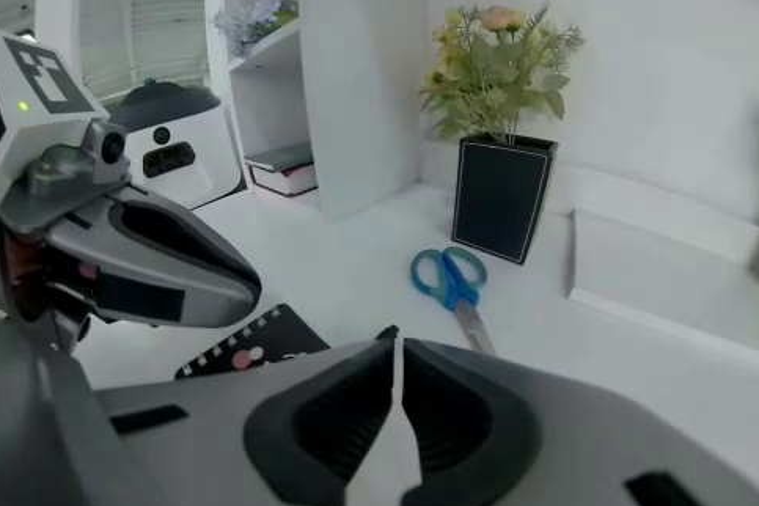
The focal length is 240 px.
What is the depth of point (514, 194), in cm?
20.7
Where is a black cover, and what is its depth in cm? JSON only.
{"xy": [241, 349], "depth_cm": 13.7}
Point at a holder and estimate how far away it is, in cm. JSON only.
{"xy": [505, 200], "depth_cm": 21.6}
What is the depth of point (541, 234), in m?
0.283
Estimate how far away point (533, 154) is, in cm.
18.3
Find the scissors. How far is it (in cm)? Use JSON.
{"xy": [450, 278], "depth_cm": 20.7}
